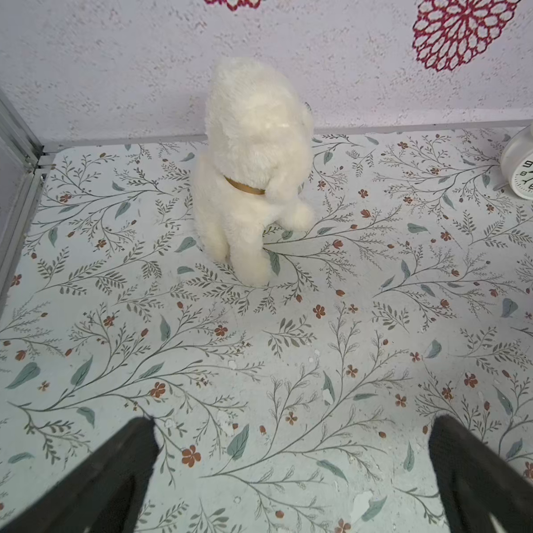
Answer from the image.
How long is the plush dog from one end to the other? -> about 9.3 inches
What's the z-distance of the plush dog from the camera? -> about 11.1 inches
